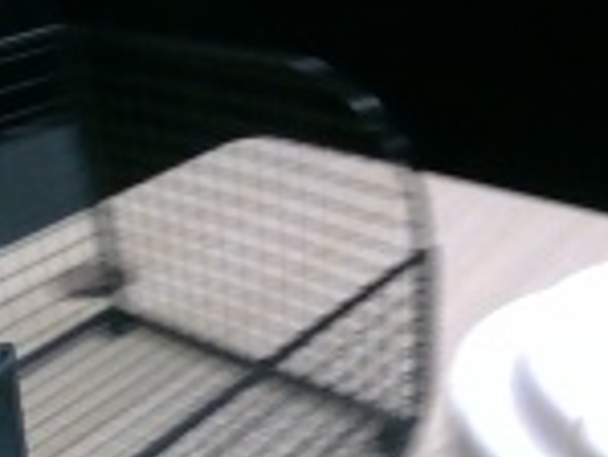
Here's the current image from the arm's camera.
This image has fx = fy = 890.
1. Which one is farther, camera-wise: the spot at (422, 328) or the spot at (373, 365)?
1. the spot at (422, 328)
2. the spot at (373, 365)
2
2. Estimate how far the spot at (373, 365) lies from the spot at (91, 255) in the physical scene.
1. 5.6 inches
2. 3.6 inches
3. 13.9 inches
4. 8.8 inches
4
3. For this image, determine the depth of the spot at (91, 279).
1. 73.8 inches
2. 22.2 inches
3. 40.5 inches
2
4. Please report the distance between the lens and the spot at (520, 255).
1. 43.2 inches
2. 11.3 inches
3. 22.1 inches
3
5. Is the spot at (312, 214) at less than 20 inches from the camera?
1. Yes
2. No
2
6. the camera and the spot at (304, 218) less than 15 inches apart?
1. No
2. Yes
1
